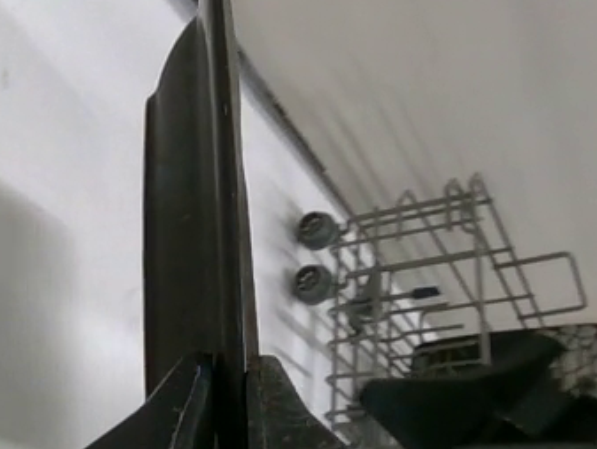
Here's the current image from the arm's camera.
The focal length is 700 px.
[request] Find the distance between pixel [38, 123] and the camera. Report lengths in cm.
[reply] Approx. 35.1 cm
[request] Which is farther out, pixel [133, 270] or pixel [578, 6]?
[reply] Pixel [578, 6]
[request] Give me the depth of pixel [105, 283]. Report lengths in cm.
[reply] Approx. 37.3 cm
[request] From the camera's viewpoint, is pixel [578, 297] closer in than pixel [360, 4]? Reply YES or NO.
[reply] NO
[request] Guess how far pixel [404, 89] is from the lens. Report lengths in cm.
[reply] Approx. 63.2 cm
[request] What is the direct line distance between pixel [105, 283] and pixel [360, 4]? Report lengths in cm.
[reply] Approx. 30.9 cm
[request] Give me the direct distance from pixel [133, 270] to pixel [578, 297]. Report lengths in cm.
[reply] Approx. 75.3 cm
